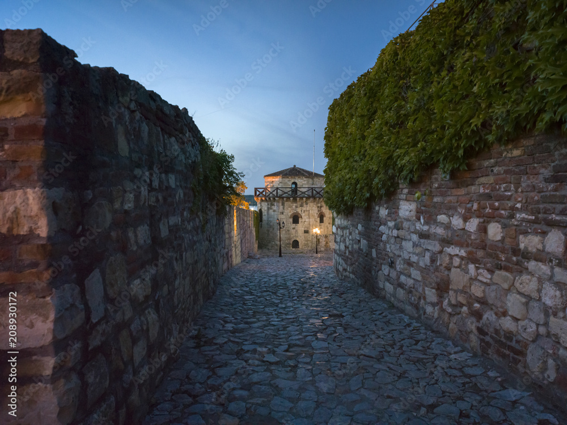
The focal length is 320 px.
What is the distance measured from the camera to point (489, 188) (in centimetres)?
334

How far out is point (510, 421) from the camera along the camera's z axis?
2.40 m

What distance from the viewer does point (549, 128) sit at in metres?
2.59

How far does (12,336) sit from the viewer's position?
5.20 ft

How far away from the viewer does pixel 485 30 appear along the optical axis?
3299 millimetres

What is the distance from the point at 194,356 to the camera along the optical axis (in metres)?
3.48

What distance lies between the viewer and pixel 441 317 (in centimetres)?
418

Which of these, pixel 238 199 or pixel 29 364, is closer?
pixel 29 364

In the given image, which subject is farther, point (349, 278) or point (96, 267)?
point (349, 278)

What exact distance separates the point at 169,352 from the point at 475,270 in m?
3.34

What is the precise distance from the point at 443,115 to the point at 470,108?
1.67 feet

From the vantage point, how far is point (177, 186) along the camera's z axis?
12.6 ft

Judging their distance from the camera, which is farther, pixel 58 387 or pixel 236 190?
pixel 236 190

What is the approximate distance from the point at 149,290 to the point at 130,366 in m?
0.64

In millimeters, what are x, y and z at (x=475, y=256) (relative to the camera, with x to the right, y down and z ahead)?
(2118, 485, 3562)

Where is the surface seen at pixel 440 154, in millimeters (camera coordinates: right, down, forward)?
(1917, -701, 3934)

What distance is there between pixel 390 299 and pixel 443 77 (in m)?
3.61

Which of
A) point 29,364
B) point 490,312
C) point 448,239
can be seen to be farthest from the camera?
point 448,239

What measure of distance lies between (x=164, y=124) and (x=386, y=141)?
361cm

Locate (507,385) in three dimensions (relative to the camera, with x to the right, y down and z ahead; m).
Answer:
(2.00, 1.54, 2.88)

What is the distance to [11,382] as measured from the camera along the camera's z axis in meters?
1.58

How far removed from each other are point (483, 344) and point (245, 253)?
12.9 m

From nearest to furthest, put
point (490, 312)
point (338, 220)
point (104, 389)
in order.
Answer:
point (104, 389), point (490, 312), point (338, 220)
